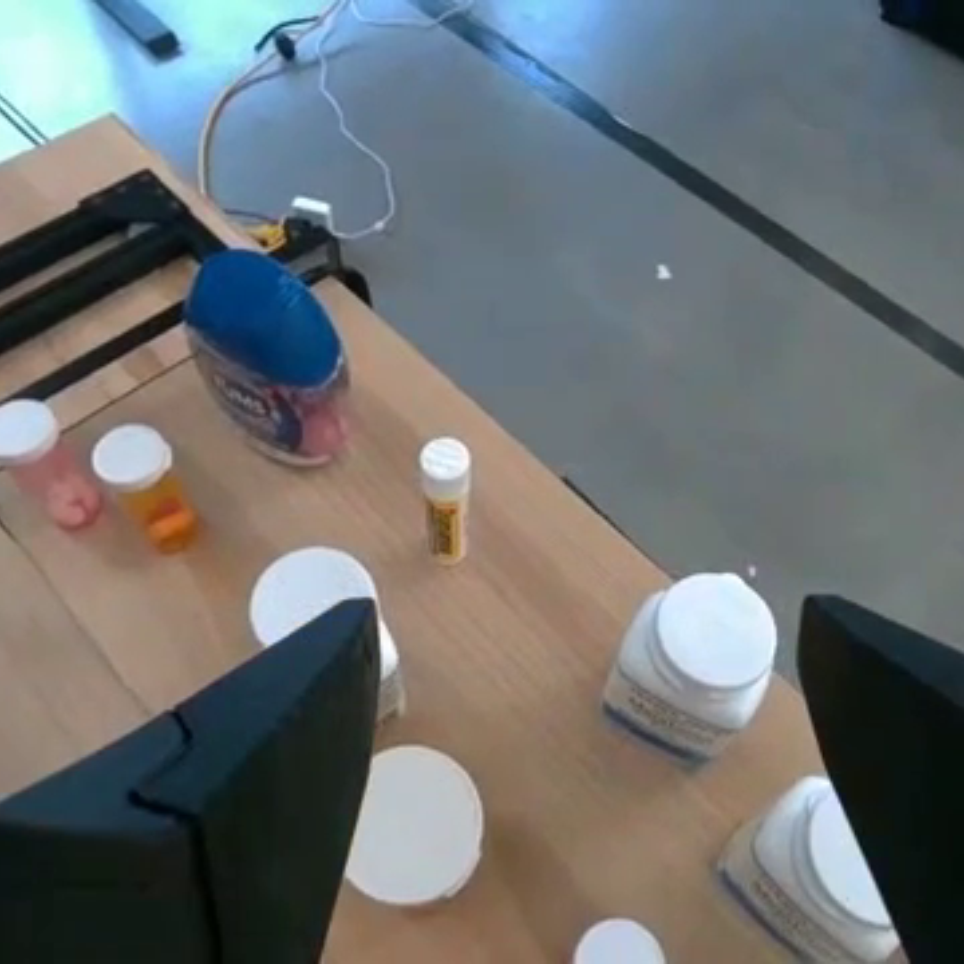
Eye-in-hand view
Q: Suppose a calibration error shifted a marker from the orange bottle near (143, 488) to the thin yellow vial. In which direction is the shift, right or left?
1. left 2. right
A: 2
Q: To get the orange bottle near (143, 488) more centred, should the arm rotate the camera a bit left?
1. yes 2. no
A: 1
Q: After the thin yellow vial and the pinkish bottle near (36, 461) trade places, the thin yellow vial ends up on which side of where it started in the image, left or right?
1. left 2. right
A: 1
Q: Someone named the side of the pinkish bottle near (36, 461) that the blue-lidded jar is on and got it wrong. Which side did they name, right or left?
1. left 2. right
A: 1
